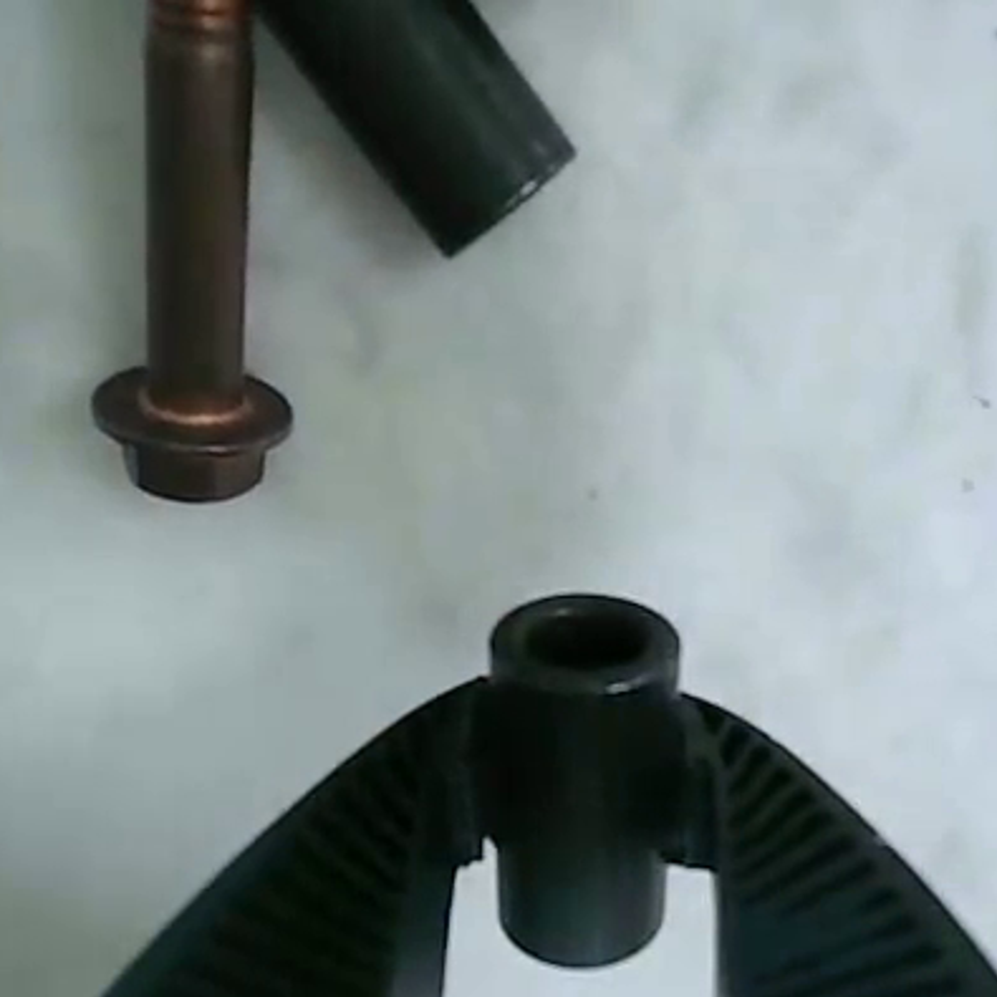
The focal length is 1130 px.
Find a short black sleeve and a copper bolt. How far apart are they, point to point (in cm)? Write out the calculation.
Short black sleeve: at (579, 846), depth ≈ 12.2 cm
Copper bolt: at (195, 253), depth ≈ 11.9 cm
Difference across the image ≈ 7.4 cm
Depth difference = 12.2 - 11.9 = 0.3 cm
Total distance = √(difference across the image² + depth difference²) = √(7.4² + 0.3²) = 7.4 cm
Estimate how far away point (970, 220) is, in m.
0.142
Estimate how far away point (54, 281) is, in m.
0.136
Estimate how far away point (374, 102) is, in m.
0.117
